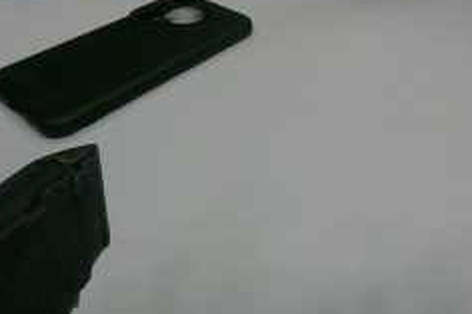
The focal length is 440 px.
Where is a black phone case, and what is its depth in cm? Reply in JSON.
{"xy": [71, 83], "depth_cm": 25.3}
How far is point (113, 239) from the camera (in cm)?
18.6
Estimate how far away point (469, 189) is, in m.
0.21
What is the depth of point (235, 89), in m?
0.27
